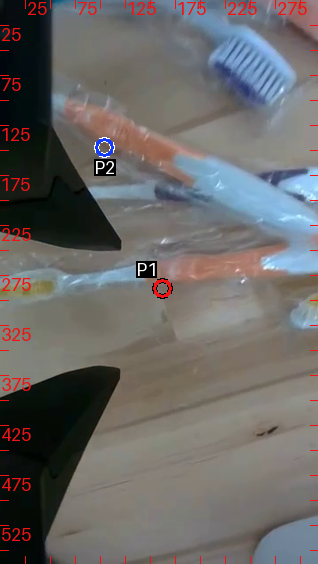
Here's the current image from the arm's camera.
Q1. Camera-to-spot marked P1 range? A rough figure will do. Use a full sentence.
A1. From where the picture was taken, the spot marked P1 is about 5 inches away.

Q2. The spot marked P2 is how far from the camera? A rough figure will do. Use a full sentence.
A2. Measured from the camera, the spot marked P2 is 5 inches away.

